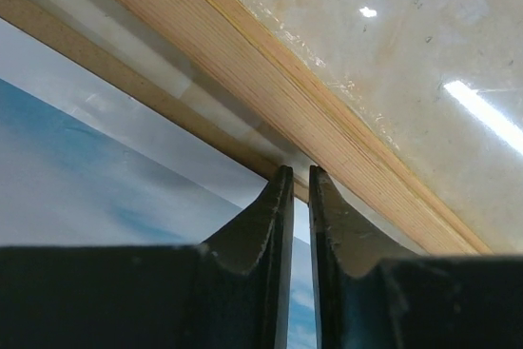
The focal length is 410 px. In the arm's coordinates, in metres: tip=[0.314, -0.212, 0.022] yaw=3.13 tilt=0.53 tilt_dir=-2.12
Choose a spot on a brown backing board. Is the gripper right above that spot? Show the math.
Brown backing board: at (13, 12)
Spot straight below the gripper: (296, 166)
Gap right in the picture ≈ -0.077 m
Gap up in the picture ≈ 0.061 m
Picture right, in the arm's axes = (cos(yaw), sin(yaw)) = (cos(3.13), sin(3.13)) = (-1.000, 0.012)
Picture up, in the arm's axes = (-sin(yaw), cos(yaw)) = (-0.012, -1.000)
Move = gap right * picture right + gap up * picture up = -0.077 * (-1.000, 0.012) + 0.061 * (-0.012, -1.000) = (0.076, -0.062) m
New position = tip + move = (0.314, -0.212) + (0.076, -0.062) = (0.390, -0.274) m
Length of the move = sqrt(0.076^2 + (-0.062)^2) = 0.098 m
Lined up (within 0.02 m)? 0.098 >= 0.02, so no
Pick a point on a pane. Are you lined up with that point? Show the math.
Pane: at (481, 36)
Spot straight below the gripper: (296, 166)
Gap right in the picture ≈ 0.074 m
Gap up in the picture ≈ 0.044 m
Picture right, in the arm's axes = (cos(yaw), sin(yaw)) = (cos(3.13), sin(3.13)) = (-1.000, 0.012)
Picture up, in the arm's axes = (-sin(yaw), cos(yaw)) = (-0.012, -1.000)
Move = gap right * picture right + gap up * picture up = 0.074 * (-1.000, 0.012) + 0.044 * (-0.012, -1.000) = (-0.075, -0.043) m
New position = tip + move = (0.314, -0.212) + (-0.075, -0.043) = (0.239, -0.255) m
Length of the move = sqrt((-0.075)^2 + (-0.043)^2) = 0.086 m
Lined up (within 0.02 m)? 0.086 >= 0.02, so no
